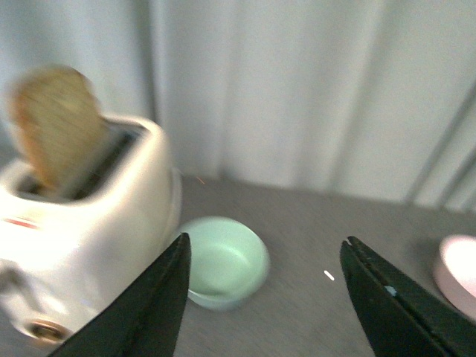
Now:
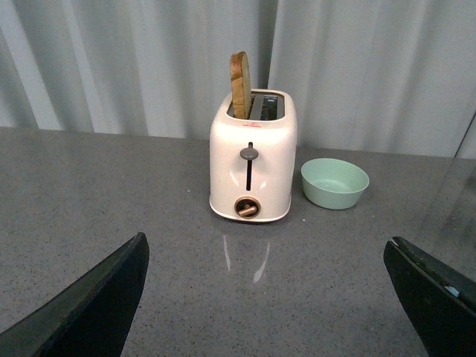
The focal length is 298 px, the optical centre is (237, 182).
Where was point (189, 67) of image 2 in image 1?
[52, 63]
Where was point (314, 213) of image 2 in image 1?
hidden
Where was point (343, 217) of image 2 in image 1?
[220, 324]
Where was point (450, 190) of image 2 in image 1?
hidden
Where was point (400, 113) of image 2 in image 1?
[341, 148]
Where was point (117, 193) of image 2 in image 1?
out of view
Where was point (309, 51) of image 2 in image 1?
[214, 56]
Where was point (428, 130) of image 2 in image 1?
[375, 172]
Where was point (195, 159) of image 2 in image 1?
hidden
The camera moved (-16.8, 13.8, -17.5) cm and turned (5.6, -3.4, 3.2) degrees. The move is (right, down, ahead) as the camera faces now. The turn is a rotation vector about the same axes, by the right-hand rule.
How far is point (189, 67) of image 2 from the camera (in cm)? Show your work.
In image 1: (52, 63)
Lens distortion: small
Without the rotation = (52, 63) rotated by (-5.6, 3.4, -3.2) degrees = (76, 108)
Disparity in x = 76 - 189 = -113 px
Pixels from centre = 76 - 237 = -161 px
Depth = (focal length * move right - pixels from centre * move ahead) / disparity = (298 * (-16.8) - (-161) * (-17.5)) / (-113) = (-5006.4 - 2817.5) / (-113) = -7823.9 / (-113) = 69.2 cm
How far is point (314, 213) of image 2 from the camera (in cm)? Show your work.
In image 1: hidden, so can't triangulate
Depth ~ 50.7 cm
